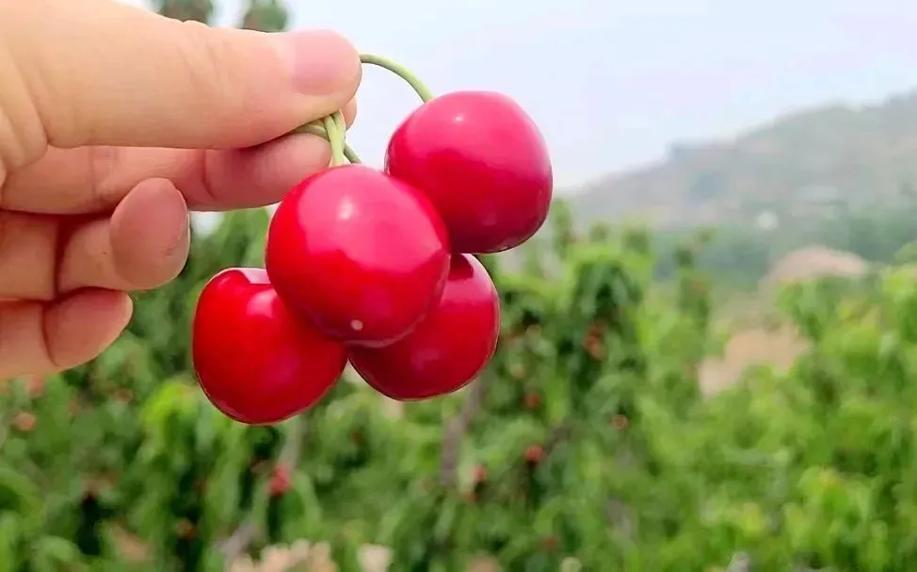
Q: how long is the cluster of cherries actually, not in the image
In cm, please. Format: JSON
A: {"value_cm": 6.3}
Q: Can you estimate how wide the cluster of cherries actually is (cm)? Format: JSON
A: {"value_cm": 4.4}
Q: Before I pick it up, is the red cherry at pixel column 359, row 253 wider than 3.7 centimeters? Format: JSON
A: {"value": false}
